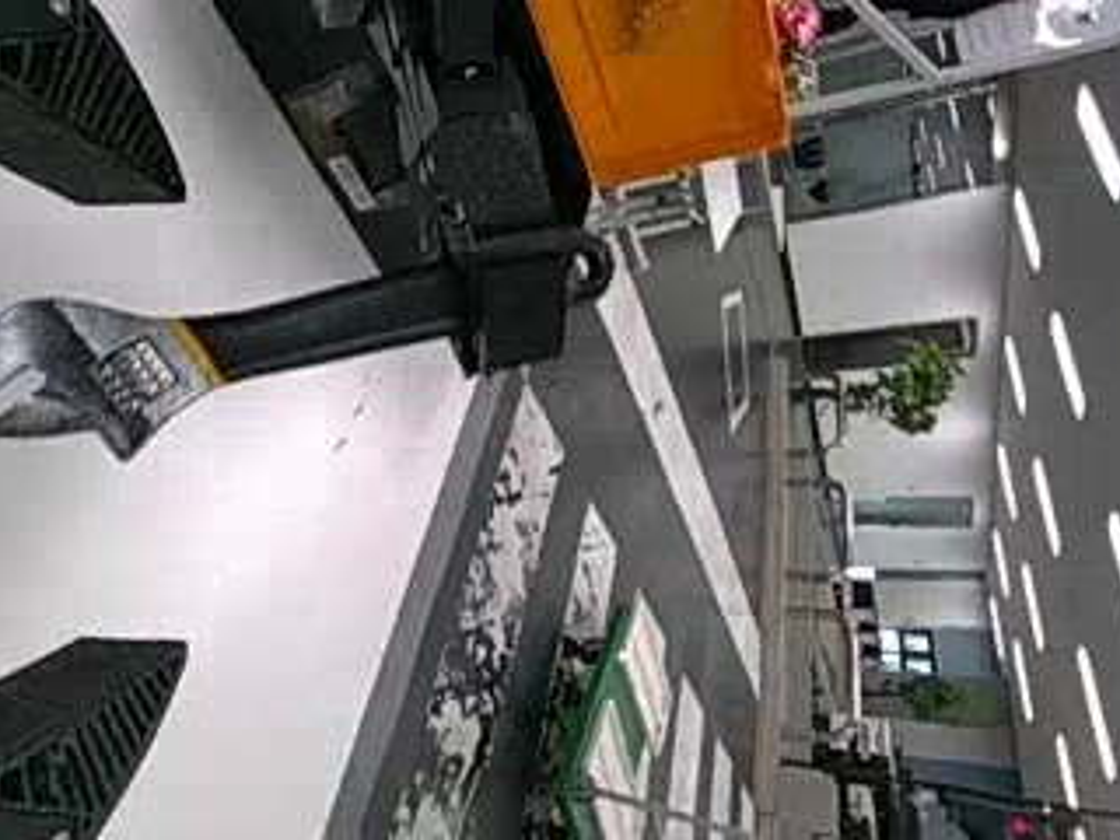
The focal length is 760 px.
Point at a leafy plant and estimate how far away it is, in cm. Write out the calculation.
Pixel: (908, 393)
Endpoints: (886, 417), (925, 343)
Apparent span = sqrt((925 - 886)**2 + (417 - 343)**2) = 84 px
True span ~ 86.2 cm
Distance from the camera = focal length * true span / apparent span = 760 * 86.2 / 84 = 779.9 cm
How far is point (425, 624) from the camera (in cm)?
203.4
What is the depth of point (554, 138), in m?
0.688
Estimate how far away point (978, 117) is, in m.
8.460
